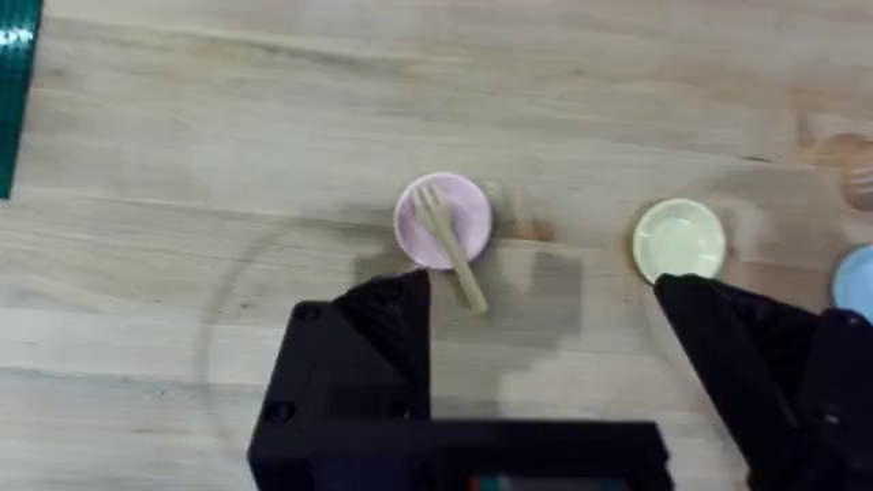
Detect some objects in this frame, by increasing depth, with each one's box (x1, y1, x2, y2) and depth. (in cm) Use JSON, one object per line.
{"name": "wooden fork", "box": [412, 183, 488, 314], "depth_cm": 39.8}
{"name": "pink bowl", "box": [393, 172, 492, 270], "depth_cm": 40.7}
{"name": "pale yellow bowl", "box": [633, 199, 726, 284], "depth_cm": 42.5}
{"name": "blue bowl", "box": [832, 246, 873, 323], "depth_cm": 43.8}

